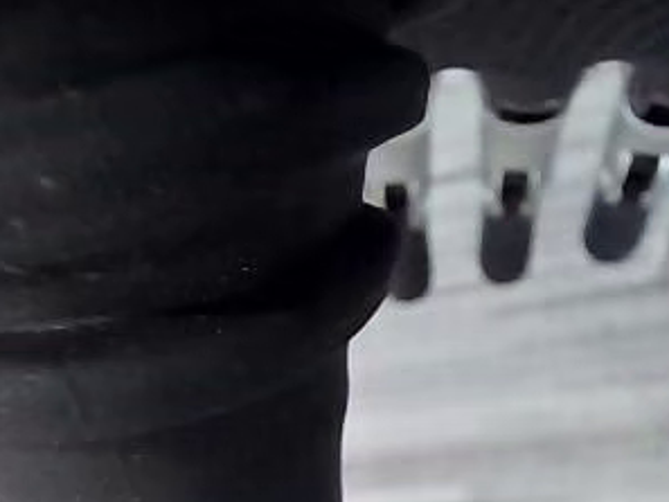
(1) Length of the straight line joining the surface at [273, 404] and the surface at [622, 302]?
(A) 20 inches
(B) 40 inches
(C) 29 inches
Solution: (A)
(2) Compute the depth of the surface at [622, 302] in camera coordinates.
(A) 6 inches
(B) 9 inches
(C) 20 inches
(D) 14 inches
Solution: (C)
(3) Which is nearer in depth, the surface at [494, 93] or the surface at [636, 314]?
(A) the surface at [636, 314]
(B) the surface at [494, 93]
Solution: (B)
(4) How far into the scene is the surface at [447, 52], counting from the camera? No need to be exact.
Solution: 4 inches
(5) Can you tell how far the surface at [649, 428] is from the camera?
(A) 30 inches
(B) 12 inches
(C) 19 inches
(D) 47 inches
Solution: (C)
